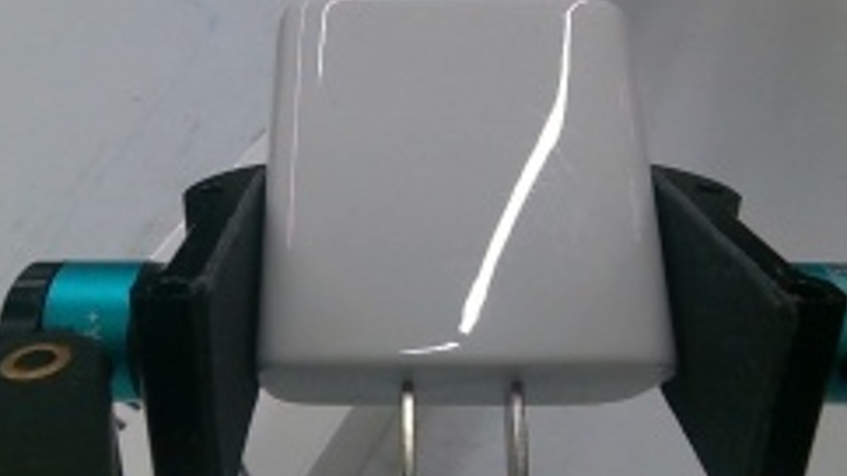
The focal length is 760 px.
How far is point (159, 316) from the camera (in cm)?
7.2
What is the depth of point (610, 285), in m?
0.09
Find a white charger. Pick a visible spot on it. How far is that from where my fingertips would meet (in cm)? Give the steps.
Where the fingertips would meet: at (450, 267), depth ≈ 11.4 cm
White charger: at (463, 260), depth ≈ 8.9 cm
Forward = object depth - fingertip depth = 8.9 - 11.4 = -2.5 cm
Right of the fingertips ≈ 0.0 cm
Down from the fingertips ≈ -0.2 cm
Distance = √(forward² + right² + down²) = √((-2.5)² + 0.0² + (-0.2)²) = 2.5 cm
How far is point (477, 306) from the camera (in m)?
0.09
